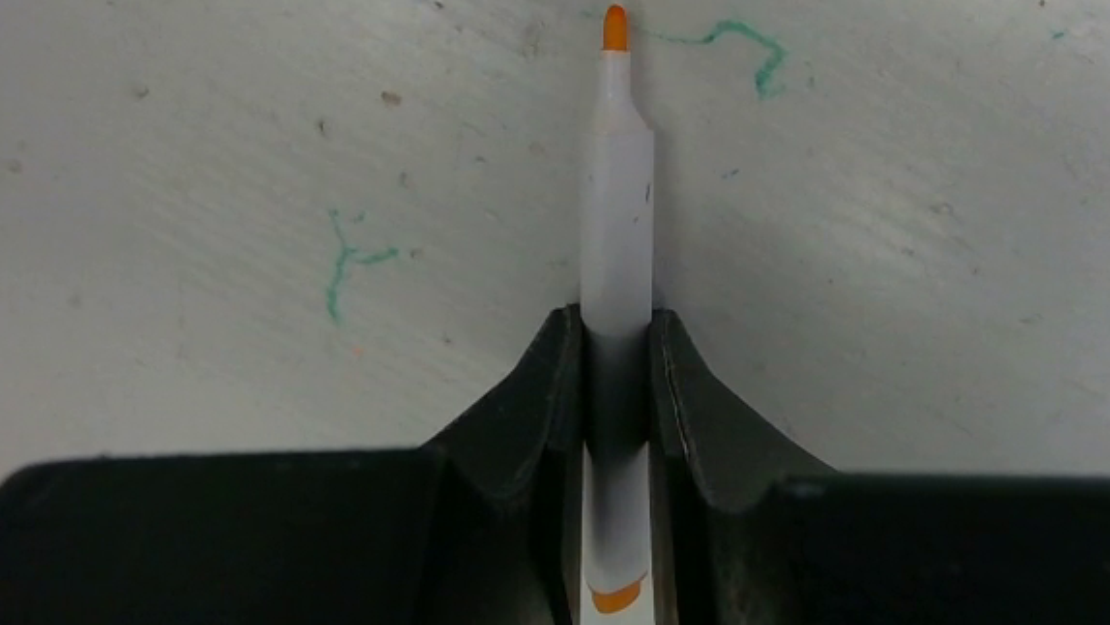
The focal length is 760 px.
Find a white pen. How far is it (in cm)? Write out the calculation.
Position in the image: (617, 194)
Opposite edges: (616, 6), (616, 610)
Span in pixels = 610 - 6 = 604 px
Real span: about 11.6 cm
Distance = focal length * real span / span in pixels = 760 * 11.6 / 604 = 14.6 cm
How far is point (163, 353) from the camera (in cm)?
17.0
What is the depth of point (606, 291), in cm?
14.1
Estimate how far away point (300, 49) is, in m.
0.14
